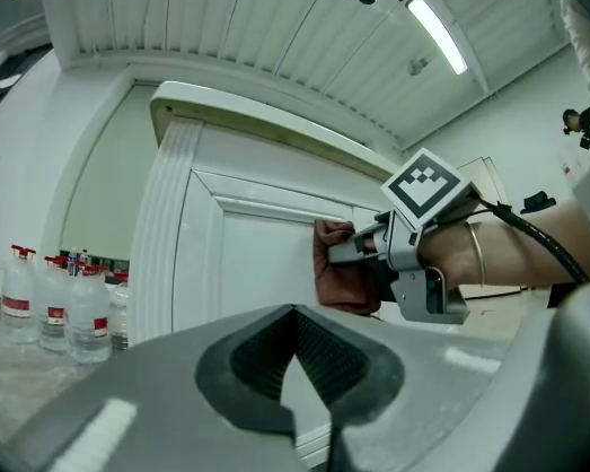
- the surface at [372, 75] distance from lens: 1.545 m
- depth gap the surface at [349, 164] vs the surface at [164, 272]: 0.187 m
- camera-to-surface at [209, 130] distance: 0.211 m
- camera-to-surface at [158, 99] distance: 0.154 m
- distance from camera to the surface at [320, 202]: 0.287 m
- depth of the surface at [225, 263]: 0.194 m
